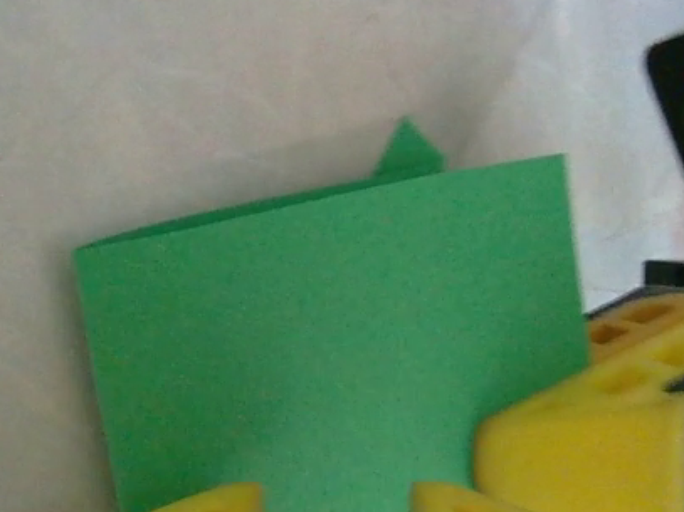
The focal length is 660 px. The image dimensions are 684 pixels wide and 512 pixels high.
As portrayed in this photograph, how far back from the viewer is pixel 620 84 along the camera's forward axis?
21.5 cm

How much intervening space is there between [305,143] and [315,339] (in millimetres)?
33

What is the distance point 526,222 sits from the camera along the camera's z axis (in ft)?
0.411

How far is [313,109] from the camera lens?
110 mm

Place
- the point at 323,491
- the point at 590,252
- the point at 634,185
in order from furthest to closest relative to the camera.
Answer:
the point at 634,185 → the point at 590,252 → the point at 323,491

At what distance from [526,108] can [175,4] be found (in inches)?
4.14

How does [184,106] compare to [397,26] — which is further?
[397,26]

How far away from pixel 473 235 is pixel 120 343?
6.4 centimetres

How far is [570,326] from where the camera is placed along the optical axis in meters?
0.133

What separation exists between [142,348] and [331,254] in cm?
3.2

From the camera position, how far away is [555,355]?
0.430ft

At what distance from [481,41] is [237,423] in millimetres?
99

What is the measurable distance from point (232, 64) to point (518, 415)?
0.080 m

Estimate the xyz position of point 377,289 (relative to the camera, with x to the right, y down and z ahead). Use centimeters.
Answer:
(0.6, 0.6, 10.8)

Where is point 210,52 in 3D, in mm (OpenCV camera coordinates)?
(-18, -29, 93)

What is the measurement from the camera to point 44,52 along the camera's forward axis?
0.248 feet

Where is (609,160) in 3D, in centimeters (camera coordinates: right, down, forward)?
(8.7, -3.1, 21.6)

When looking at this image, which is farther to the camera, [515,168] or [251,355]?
[515,168]

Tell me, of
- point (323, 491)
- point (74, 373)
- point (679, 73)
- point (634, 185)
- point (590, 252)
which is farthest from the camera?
point (634, 185)

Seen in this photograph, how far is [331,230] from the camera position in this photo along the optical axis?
0.102m

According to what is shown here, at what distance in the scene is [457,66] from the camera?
0.141 m

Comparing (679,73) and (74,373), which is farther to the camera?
(679,73)

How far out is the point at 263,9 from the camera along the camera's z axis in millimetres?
99
